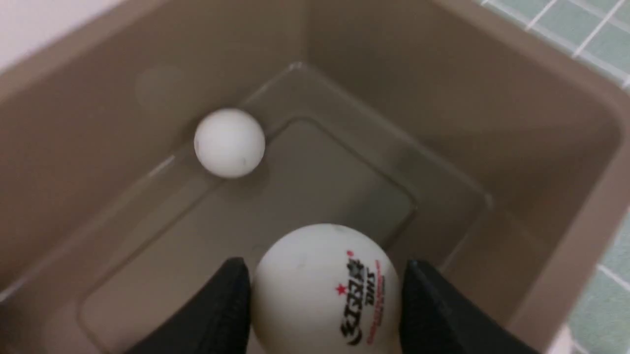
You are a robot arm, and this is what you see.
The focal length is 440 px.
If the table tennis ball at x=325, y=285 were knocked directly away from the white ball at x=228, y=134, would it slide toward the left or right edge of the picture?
right
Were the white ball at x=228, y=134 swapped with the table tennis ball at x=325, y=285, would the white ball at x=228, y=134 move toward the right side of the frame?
yes
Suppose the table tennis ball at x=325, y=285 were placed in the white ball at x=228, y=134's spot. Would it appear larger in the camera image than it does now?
no
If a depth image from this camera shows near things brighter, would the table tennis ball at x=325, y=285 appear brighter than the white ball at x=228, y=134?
yes
